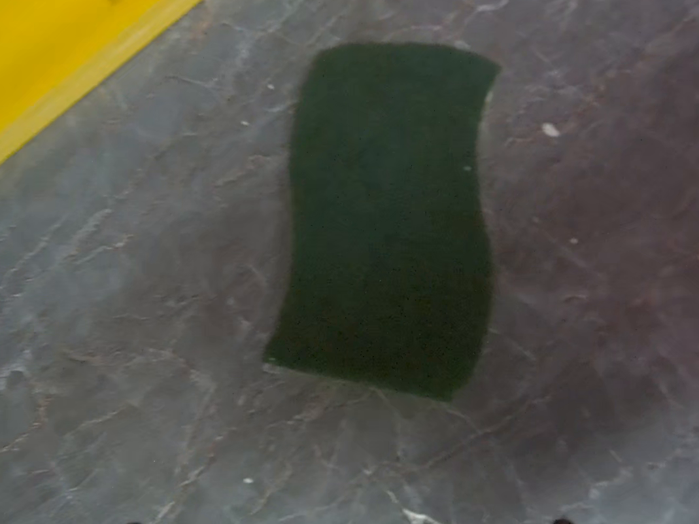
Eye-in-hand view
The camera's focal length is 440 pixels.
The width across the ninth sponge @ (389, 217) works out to 7.6 centimeters.
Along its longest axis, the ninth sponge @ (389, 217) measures 12.9 centimeters.
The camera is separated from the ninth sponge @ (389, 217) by 16.9 centimeters.
